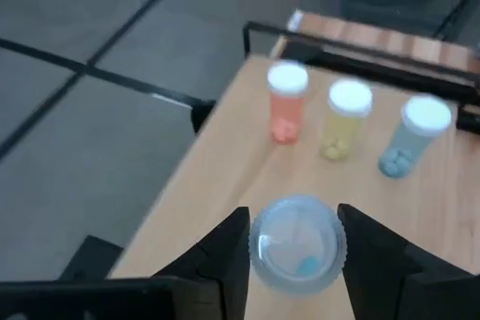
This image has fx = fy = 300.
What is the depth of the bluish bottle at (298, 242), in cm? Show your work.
Real size: about 3.0 cm
Edges: (298, 195), (298, 293)
Size in the image = 293 - 195 = 98 px
Distance = focal length * real size / size in the image = 300 * 3.0 / 98 = 9.2 cm
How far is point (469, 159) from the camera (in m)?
0.397
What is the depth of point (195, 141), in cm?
24.1
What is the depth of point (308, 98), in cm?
26.0
